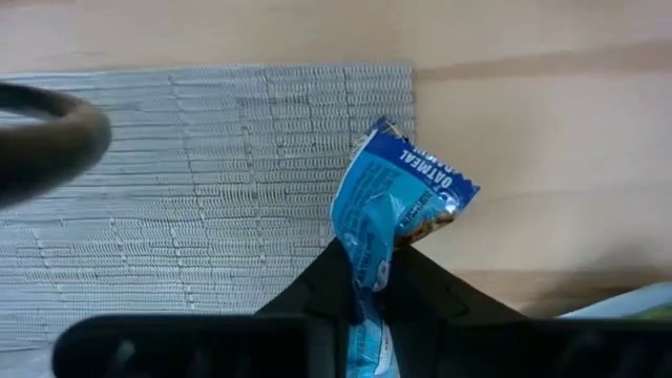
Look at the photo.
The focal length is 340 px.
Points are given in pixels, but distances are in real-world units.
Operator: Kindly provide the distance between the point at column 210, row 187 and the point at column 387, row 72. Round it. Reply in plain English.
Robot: The actual distance between the point at column 210, row 187 and the point at column 387, row 72 is close to 7 centimeters.
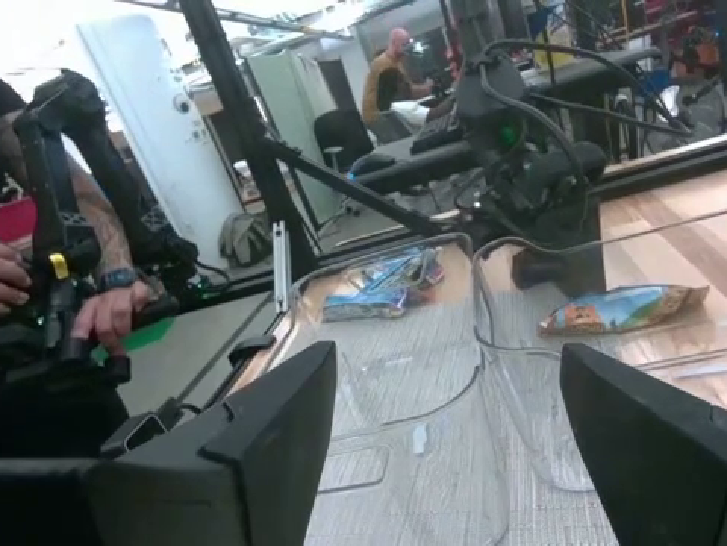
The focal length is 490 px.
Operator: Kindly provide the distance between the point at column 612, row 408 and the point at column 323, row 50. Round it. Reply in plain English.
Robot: The actual distance between the point at column 612, row 408 and the point at column 323, row 50 is close to 404 centimeters.
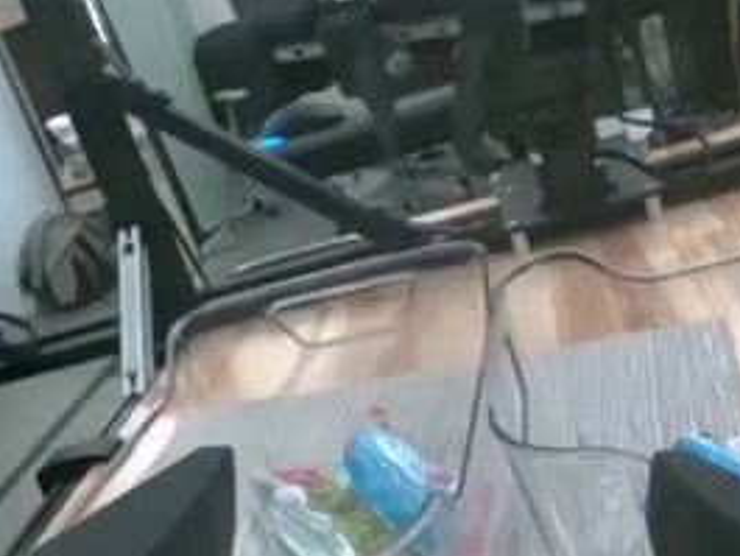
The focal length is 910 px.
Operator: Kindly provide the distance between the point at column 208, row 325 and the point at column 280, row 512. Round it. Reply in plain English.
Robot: The actual distance between the point at column 208, row 325 and the point at column 280, row 512 is close to 37 centimeters.
